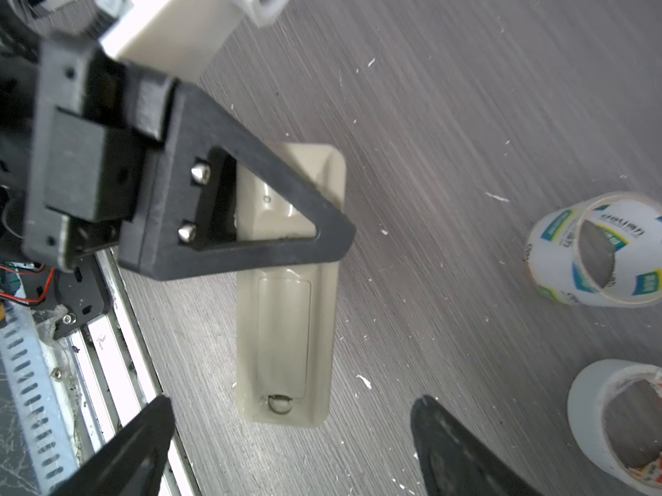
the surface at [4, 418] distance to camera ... 22.4 centimeters
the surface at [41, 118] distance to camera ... 6.8 centimeters
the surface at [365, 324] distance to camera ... 27.3 centimeters
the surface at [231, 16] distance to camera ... 11.7 centimeters
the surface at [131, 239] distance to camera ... 9.2 centimeters
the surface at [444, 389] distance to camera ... 27.0 centimeters
